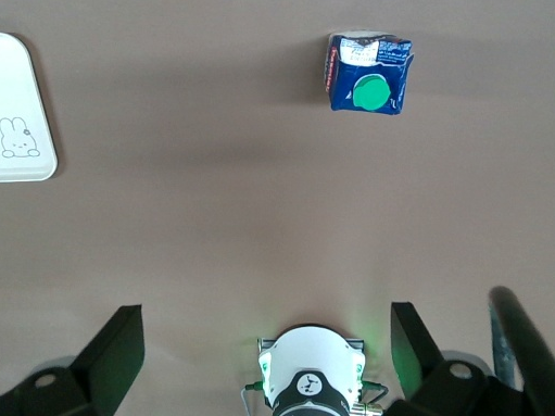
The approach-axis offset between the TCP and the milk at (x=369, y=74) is 22.4 cm.
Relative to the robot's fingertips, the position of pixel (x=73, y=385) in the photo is lower.
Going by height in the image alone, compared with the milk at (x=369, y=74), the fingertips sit lower.
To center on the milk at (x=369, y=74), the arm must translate right.
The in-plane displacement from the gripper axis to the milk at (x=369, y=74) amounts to 8.0 cm to the right and 10.8 cm up.
